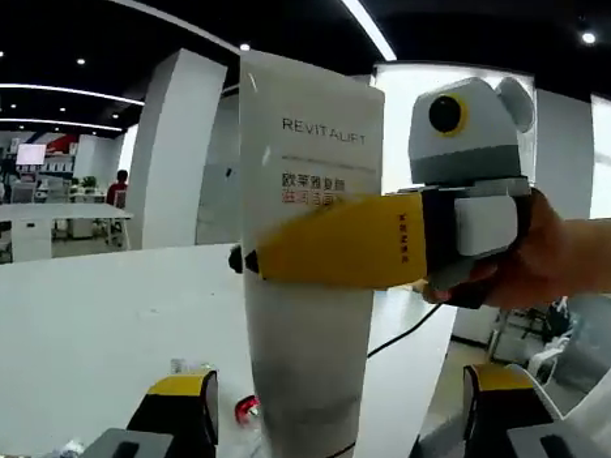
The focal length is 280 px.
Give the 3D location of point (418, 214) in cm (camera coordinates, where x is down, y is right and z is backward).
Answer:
(-0.4, 3.1, -7.2)

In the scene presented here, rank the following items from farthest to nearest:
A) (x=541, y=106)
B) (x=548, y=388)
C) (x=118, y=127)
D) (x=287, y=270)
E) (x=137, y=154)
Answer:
1. (x=118, y=127)
2. (x=137, y=154)
3. (x=541, y=106)
4. (x=548, y=388)
5. (x=287, y=270)

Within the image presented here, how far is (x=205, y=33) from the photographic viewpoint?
2.163 m

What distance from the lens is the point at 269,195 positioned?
76 mm

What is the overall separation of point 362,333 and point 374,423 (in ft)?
1.109

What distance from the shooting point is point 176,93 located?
7.701 feet

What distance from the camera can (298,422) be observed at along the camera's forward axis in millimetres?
80

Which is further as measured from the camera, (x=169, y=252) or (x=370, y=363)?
(x=169, y=252)

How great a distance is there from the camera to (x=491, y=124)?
0.115 meters

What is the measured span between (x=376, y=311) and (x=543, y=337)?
1.564 metres

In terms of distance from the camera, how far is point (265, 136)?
7.6 cm

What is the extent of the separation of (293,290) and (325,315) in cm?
1.4

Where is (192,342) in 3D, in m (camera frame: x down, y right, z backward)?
(0.213, -0.224, -0.470)

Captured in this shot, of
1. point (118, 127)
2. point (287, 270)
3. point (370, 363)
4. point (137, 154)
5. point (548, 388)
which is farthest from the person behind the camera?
point (118, 127)

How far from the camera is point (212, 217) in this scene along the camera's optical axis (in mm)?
3550

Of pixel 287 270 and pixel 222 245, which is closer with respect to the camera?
pixel 287 270

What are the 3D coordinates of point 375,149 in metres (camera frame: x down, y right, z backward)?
(-0.028, 0.024, -0.092)

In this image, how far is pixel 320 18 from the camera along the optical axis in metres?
2.206

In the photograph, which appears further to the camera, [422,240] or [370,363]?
[370,363]

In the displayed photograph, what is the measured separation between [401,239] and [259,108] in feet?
0.182

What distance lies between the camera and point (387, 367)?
0.471m

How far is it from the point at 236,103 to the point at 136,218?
6.723 feet

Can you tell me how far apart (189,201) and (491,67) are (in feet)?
11.476
